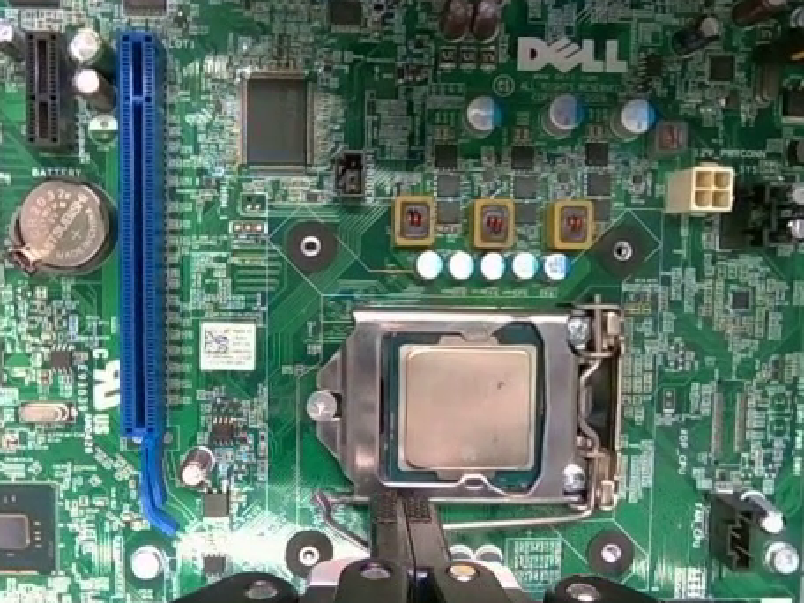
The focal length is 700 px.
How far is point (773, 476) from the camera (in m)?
0.173
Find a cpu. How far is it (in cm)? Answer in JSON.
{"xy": [468, 406], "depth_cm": 16.3}
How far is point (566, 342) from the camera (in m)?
0.166
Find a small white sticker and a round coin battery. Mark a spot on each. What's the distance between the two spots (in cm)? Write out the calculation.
Small white sticker: pixel (228, 344), depth ~ 16.6 cm
Round coin battery: pixel (59, 226), depth ~ 15.7 cm
Difference in the image plane ~ 4.6 cm
Depth difference = 16.6 - 15.7 = 0.9 cm
Distance = sqrt(difference in the image plane**2 + depth difference**2) = sqrt(4.6**2 + 0.9**2) = 4.7 cm
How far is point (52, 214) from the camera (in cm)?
15.7
